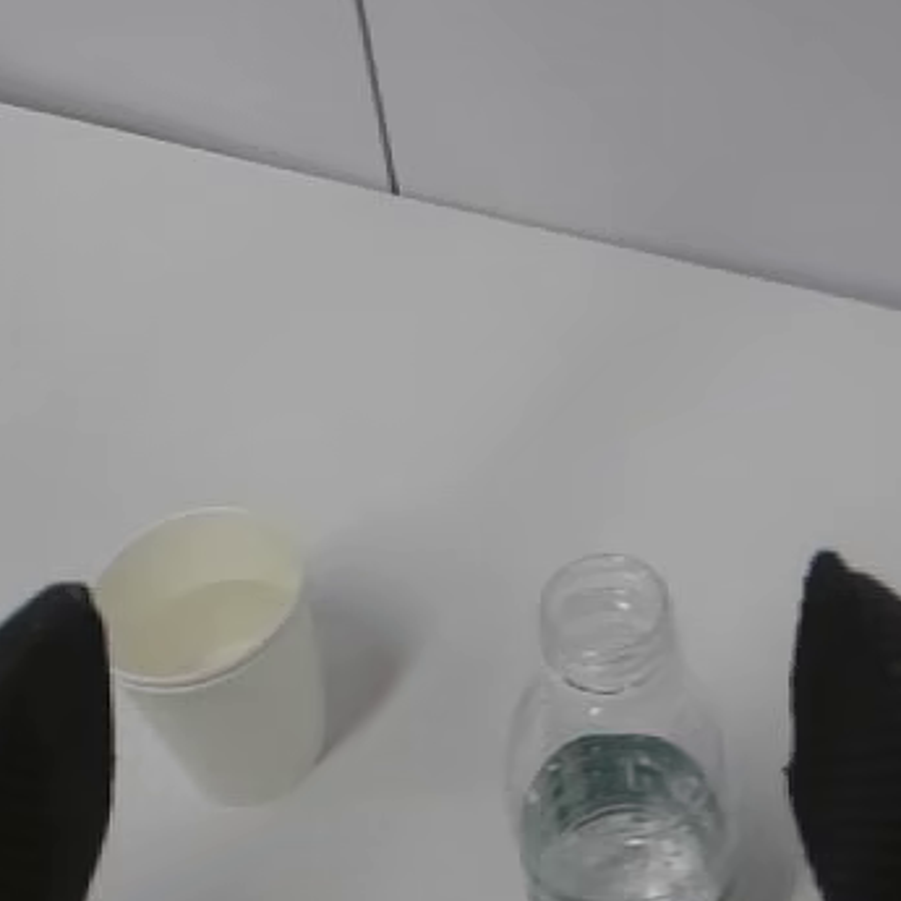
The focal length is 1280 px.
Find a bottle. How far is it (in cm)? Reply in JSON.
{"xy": [620, 842], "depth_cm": 31.9}
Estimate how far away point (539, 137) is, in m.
0.69
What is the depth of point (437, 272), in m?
0.70
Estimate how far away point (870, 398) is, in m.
0.57
